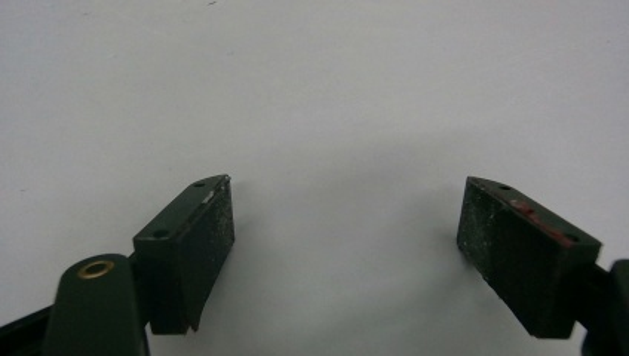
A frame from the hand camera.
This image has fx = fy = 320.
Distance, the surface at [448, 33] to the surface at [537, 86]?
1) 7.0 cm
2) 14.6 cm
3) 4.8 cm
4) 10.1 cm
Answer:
3)
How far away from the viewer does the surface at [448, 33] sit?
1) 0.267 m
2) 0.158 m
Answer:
2)
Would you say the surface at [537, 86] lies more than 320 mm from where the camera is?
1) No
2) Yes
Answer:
1)
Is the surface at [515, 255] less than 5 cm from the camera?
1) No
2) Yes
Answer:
1)
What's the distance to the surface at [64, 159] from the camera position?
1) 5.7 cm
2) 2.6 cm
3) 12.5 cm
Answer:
3)
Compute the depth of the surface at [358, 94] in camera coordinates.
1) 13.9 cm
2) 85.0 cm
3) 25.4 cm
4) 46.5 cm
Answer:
1)
